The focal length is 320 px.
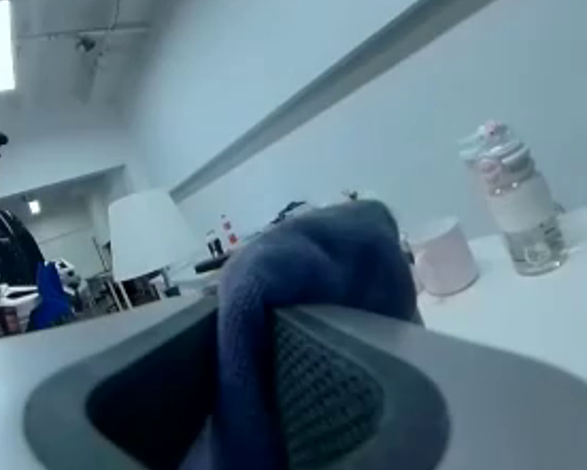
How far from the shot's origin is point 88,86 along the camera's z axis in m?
3.08

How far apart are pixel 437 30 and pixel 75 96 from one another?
4.14 m

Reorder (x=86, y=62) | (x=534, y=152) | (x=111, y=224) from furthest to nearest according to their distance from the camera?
(x=86, y=62)
(x=534, y=152)
(x=111, y=224)

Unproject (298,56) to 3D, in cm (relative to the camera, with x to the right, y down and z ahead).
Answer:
(5.8, -103.7, 170.0)

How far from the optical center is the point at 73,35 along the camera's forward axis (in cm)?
206.4

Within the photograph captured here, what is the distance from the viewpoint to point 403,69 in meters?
1.48

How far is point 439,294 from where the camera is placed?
490 millimetres

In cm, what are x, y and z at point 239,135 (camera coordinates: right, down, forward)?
(-40.2, -74.4, 231.8)

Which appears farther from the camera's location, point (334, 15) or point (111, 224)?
point (334, 15)

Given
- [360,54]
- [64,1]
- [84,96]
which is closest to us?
[360,54]

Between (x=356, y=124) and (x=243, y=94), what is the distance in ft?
2.84

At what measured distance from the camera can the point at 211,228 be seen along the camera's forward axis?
11.127 feet

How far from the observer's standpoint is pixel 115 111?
3654 millimetres

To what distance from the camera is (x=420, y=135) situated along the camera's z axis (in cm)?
160.8

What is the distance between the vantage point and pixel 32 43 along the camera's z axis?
2089mm

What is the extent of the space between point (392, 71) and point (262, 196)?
145.3 centimetres

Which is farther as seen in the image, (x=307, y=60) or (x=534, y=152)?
(x=307, y=60)

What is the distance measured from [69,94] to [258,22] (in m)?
3.10

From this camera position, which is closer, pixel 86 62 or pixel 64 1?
pixel 64 1

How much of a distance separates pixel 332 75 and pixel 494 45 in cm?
89.5

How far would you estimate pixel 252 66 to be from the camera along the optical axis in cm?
195.3

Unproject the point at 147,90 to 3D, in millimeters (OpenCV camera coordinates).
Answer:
(-1551, -1493, 2942)

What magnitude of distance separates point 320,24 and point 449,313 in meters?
1.65
